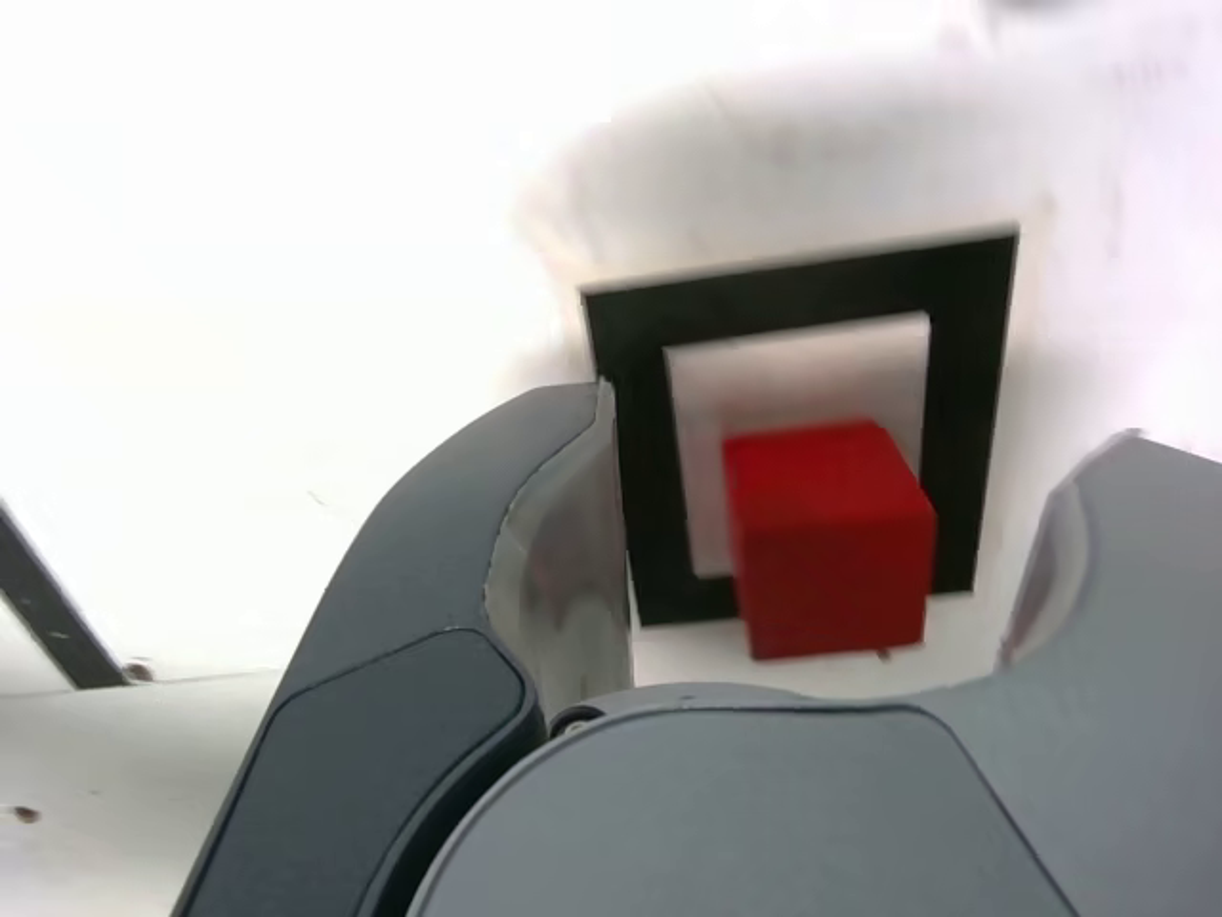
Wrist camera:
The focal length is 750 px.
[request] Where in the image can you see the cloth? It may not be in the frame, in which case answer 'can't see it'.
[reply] can't see it
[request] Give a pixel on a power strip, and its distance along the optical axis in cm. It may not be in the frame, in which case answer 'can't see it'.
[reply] can't see it
